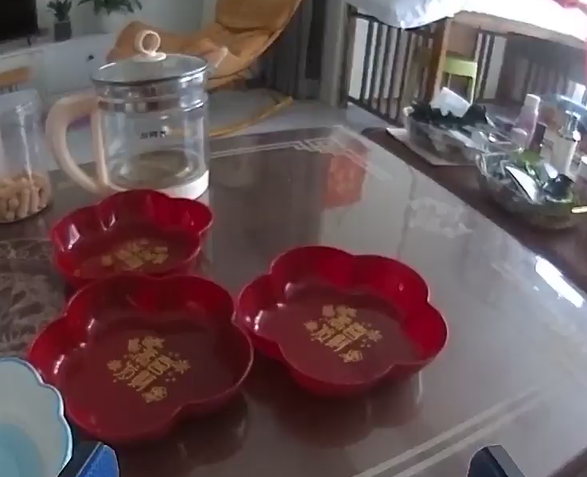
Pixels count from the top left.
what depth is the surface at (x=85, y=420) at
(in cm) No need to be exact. Looks like 33 cm.
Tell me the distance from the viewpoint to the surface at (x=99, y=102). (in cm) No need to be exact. The surface at (x=99, y=102) sits about 56 cm away.
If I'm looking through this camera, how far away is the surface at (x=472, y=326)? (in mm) The surface at (x=472, y=326) sits about 465 mm away.
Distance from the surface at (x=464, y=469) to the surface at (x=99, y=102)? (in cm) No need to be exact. Just about 55 cm.
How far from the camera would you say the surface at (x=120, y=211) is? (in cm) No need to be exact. Maybe 56 cm.
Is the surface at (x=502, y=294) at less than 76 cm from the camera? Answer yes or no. Yes
